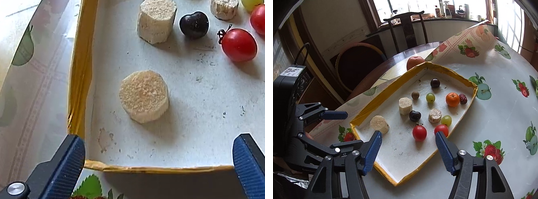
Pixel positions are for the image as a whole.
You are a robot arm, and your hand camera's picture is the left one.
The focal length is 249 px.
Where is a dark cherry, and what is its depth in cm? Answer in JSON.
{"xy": [193, 25], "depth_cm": 22.3}
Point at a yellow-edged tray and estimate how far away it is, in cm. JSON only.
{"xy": [89, 33], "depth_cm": 21.2}
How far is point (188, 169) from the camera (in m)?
0.15
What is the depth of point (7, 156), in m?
0.17
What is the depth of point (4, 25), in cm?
30.5
